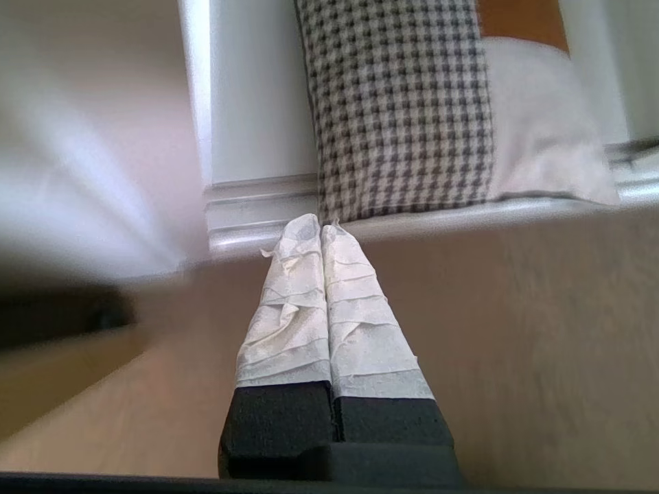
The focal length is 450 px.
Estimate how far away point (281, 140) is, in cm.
72.4
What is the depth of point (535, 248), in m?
0.852
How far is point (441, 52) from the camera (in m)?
0.621
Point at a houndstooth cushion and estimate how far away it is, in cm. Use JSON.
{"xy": [392, 50], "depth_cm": 61.9}
